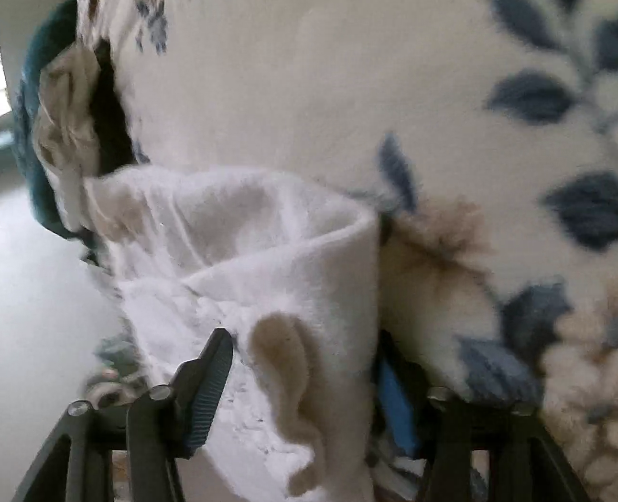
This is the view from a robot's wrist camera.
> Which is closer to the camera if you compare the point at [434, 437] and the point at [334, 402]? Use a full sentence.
Of the point at [434, 437] and the point at [334, 402], nearest the camera position is the point at [434, 437].
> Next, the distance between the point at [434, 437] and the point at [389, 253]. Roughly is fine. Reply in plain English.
Straight-line distance, the point at [434, 437] to the point at [389, 253]: 2 inches.
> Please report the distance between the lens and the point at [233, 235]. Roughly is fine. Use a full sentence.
The camera's distance to the point at [233, 235] comes out to 5 inches.
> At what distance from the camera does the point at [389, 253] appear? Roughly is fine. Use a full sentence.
From where the picture was taken, the point at [389, 253] is about 4 inches away.
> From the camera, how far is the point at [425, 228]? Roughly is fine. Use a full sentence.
The point at [425, 228] lies at roughly 3 inches from the camera.
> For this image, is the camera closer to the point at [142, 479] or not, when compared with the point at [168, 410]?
yes
